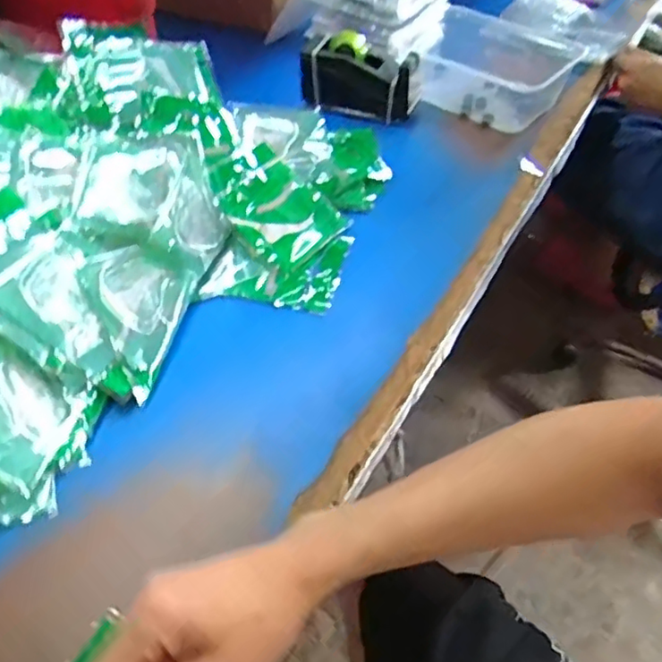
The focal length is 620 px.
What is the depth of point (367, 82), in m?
0.78
